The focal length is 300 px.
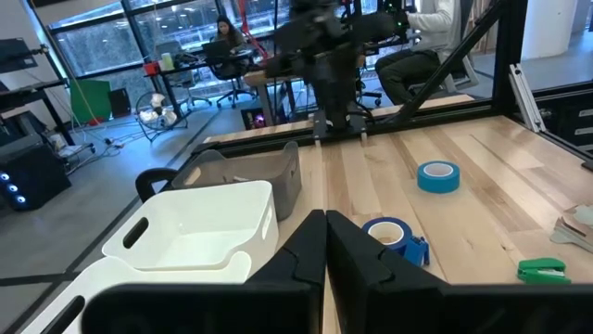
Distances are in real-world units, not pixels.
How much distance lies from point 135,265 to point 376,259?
417mm

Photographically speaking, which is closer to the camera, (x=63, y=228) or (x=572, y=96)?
(x=572, y=96)

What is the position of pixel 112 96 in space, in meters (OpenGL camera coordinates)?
(-2.727, 1.072, -4.365)

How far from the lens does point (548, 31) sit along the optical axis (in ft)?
11.286

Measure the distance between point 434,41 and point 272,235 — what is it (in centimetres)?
195.5

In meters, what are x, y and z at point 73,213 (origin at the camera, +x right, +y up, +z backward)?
(-1.956, -0.380, -2.583)

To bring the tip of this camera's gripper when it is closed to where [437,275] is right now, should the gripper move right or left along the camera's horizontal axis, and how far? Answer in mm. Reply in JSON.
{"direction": "right", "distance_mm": 144}

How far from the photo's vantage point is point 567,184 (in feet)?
1.371

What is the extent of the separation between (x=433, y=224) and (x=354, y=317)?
0.370 m

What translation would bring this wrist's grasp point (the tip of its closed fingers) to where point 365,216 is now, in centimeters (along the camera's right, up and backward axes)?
(8.9, -4.9, -33.4)

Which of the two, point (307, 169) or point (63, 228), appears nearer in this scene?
point (307, 169)

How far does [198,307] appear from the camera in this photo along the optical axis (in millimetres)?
36

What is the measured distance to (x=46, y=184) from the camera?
291.3 cm

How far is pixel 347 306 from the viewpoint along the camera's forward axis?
0.076 metres

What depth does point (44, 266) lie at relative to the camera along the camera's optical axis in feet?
6.449

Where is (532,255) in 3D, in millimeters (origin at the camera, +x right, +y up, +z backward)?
(257, -94, -326)

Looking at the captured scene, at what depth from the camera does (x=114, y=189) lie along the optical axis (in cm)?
285.7

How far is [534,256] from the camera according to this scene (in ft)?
1.066

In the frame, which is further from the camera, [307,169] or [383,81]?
[383,81]

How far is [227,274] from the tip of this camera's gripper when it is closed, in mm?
237

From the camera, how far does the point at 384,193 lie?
1.596 feet

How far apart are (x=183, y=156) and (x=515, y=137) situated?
315.2 cm

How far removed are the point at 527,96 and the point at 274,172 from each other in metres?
0.521

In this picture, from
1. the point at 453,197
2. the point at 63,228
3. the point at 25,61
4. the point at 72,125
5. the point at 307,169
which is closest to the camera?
the point at 453,197

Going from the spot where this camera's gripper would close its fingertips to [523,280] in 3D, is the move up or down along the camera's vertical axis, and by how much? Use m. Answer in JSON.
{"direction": "down", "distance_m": 0.093}

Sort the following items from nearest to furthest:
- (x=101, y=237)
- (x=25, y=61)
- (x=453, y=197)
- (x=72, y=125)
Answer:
(x=453, y=197) < (x=101, y=237) < (x=25, y=61) < (x=72, y=125)

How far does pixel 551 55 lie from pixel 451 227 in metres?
4.484
